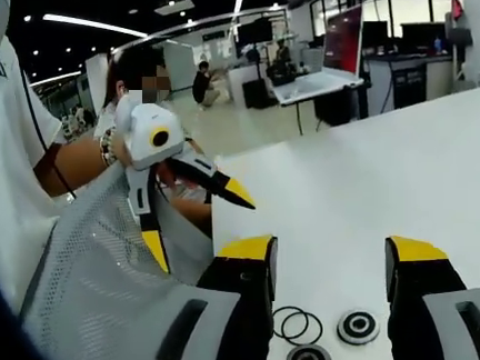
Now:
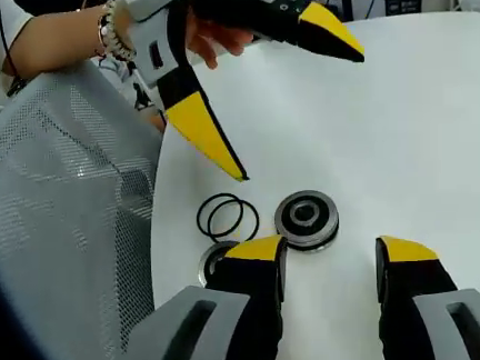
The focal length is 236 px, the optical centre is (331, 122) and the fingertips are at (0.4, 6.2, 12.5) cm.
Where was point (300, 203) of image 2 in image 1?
[356, 317]
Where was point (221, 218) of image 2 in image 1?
[291, 325]
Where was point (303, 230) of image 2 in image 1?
[358, 334]
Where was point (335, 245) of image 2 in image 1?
[378, 339]
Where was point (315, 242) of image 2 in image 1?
[365, 340]
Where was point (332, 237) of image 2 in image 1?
[377, 335]
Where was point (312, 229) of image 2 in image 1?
[364, 333]
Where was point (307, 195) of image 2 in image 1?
[360, 311]
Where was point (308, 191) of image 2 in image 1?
[360, 308]
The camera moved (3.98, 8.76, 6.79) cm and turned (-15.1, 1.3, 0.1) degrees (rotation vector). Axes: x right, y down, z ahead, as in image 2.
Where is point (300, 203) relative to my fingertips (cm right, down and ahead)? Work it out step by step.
In image 1: (356, 317)
Lens distortion: too large to triangulate
Depth ≈ 14.8 cm
Right of the camera ≈ -2.1 cm
Down from the camera ≈ 5.4 cm
Offset = (right, down, depth) - fingertips = (-2.1, 5.4, 14.8) - (0.4, 6.2, 12.5) = (-2.5, -0.8, 2.3) cm
Between the fingers? no
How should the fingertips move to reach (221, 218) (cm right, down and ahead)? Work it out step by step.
In image 1: (291, 325)
Lens distortion: noticeable, but triangulation still works here
Without the rotation = (291, 325) rotated by (15.1, -1.3, -0.1) degrees = (293, 236)
Disparity in x = 293 - 221 = 72 px
Pixels from centre = 293 - 331 = -38 px
Depth = (focal length × move right - pixels from centre × move ahead) / disparity = (236 × 3.98 - (-38) × 6.79) / 72 = (939.28 - (-258.02)) / 72 = 1197.3 / 72 = 16.6 cm
Right of the camera ≈ -8.9 cm
Down from the camera ≈ 7.9 cm
Offset = (right, down, depth) - fingertips = (-8.9, 7.9, 16.6) - (0.4, 6.2, 12.5) = (-9.3, 1.7, 4.1) cm
Between the fingers? no
